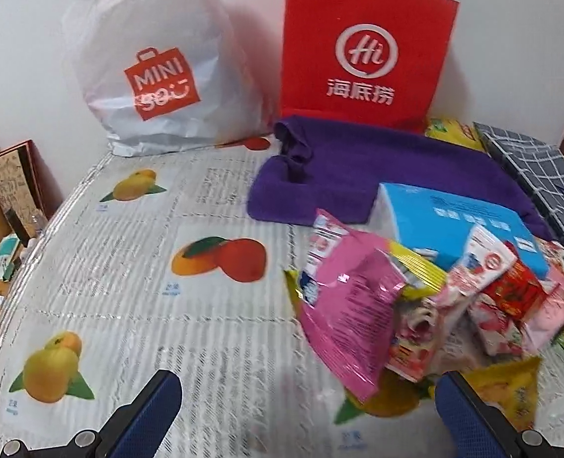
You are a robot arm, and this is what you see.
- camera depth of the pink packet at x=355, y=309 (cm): 16.8
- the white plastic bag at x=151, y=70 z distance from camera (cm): 33.8
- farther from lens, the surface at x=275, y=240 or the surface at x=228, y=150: surface at x=228, y=150
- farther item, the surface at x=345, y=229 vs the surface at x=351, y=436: surface at x=345, y=229
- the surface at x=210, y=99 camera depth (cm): 37.4
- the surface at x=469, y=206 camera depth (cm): 23.4
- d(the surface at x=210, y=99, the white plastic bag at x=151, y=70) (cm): 9.4
